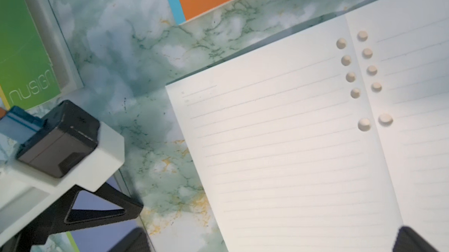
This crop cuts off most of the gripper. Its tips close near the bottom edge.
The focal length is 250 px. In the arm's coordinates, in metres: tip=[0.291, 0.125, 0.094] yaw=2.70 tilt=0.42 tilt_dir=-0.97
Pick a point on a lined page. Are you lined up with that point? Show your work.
Lined page: pixel (294, 176)
Where the gripper would land: (307, 147)
Gap right in the picture ≈ -0.008 m
Gap up in the picture ≈ -0.023 m
Picture right, in the arm's axes = (cos(yaw), sin(yaw)) = (cos(2.70), sin(2.70)) = (-0.904, 0.427)
Picture up, in the arm's axes = (-sin(yaw), cos(yaw)) = (-0.427, -0.904)
Move = gap right × picture right + gap up × picture up = -0.008 × (-0.904, 0.427) + (-0.023) × (-0.427, -0.904) = (0.017, 0.017) m
New position = tip + move = (0.291, 0.125) + (0.017, 0.017) = (0.308, 0.142) m
Length of the move = √(0.017² + 0.017²) = 0.024 m
Lined up (within 0.02 m)? 0.024 ≥ 0.02, so no
